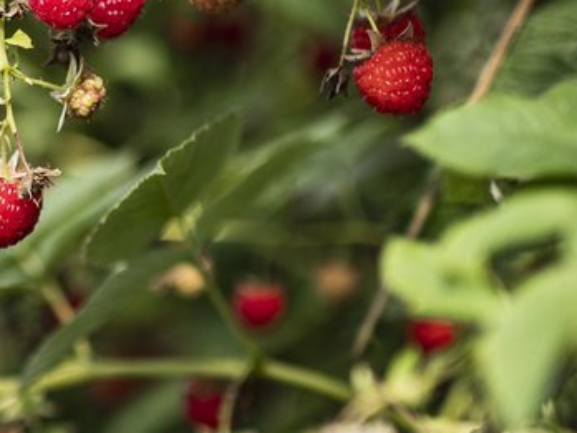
From where the picture was taken, the green leaf at (164, 193) is about 0.400 m away.
